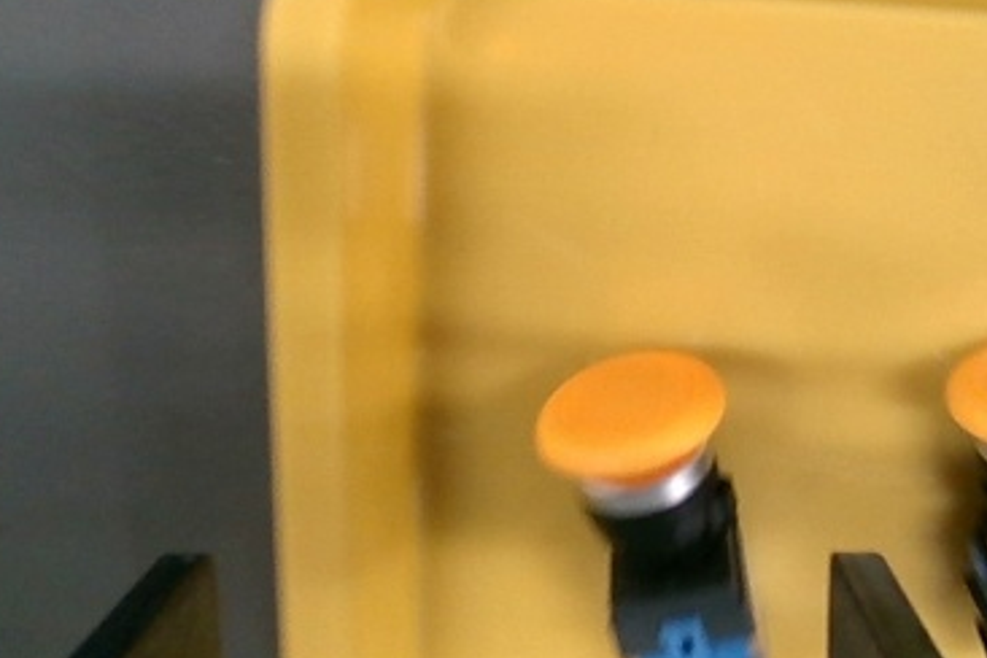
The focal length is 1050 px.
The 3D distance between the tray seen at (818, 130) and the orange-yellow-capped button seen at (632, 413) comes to 7 cm.
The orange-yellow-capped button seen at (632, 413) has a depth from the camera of 21 cm.
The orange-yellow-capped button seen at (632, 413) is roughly 4 cm across.
